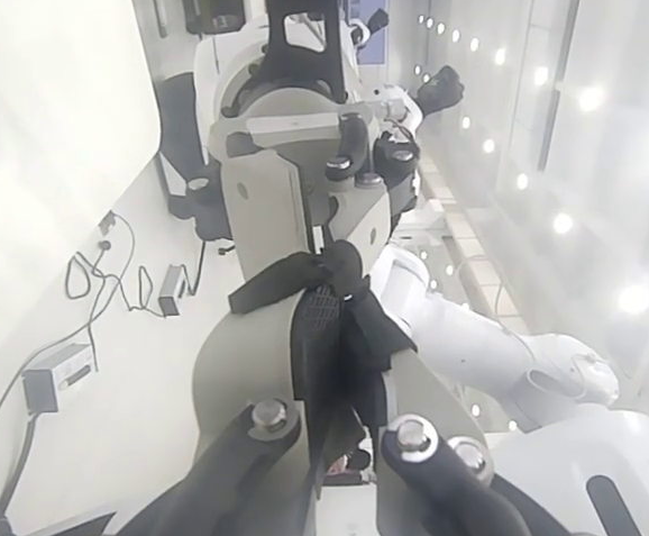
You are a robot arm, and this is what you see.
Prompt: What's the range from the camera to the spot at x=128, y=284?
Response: 222 cm

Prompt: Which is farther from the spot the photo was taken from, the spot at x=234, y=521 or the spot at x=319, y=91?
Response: The spot at x=319, y=91

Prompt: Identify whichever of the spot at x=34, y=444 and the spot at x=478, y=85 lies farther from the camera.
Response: The spot at x=478, y=85

